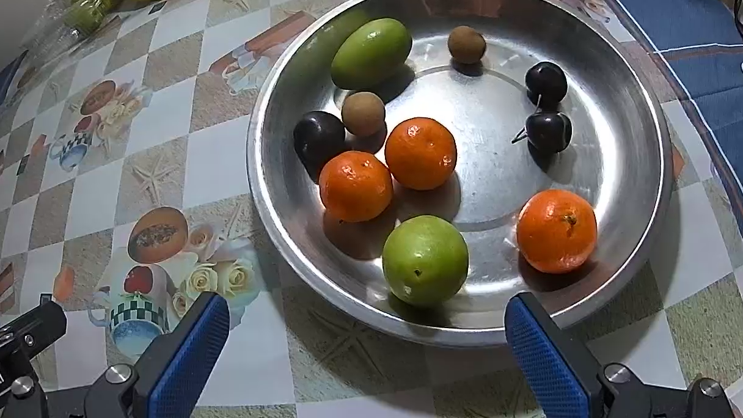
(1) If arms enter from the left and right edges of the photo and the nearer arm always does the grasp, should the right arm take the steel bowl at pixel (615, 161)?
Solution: Yes.
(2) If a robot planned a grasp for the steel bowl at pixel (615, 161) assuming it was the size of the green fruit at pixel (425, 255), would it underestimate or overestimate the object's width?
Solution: Underestimate.
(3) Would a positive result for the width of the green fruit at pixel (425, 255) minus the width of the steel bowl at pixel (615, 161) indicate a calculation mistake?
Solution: Yes.
